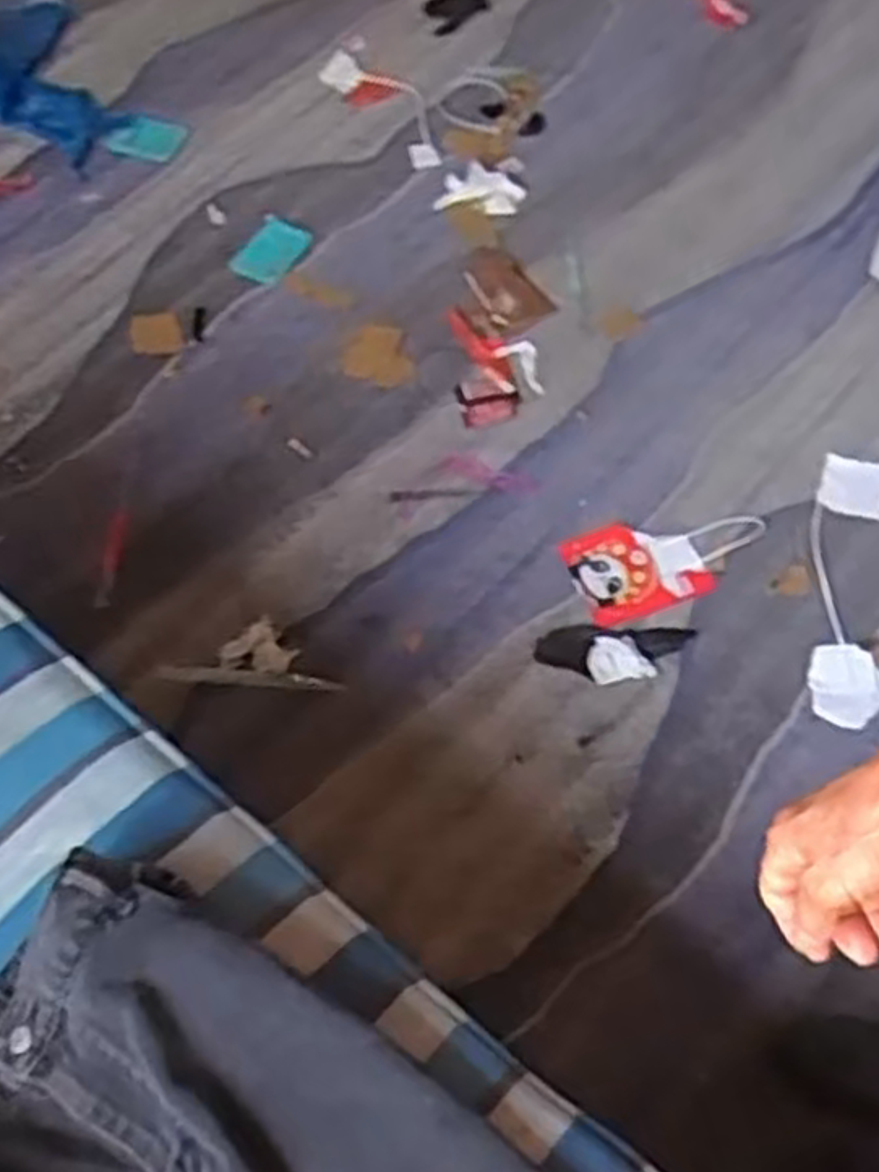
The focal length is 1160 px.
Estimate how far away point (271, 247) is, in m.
1.58
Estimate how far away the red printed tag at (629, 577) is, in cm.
136.6
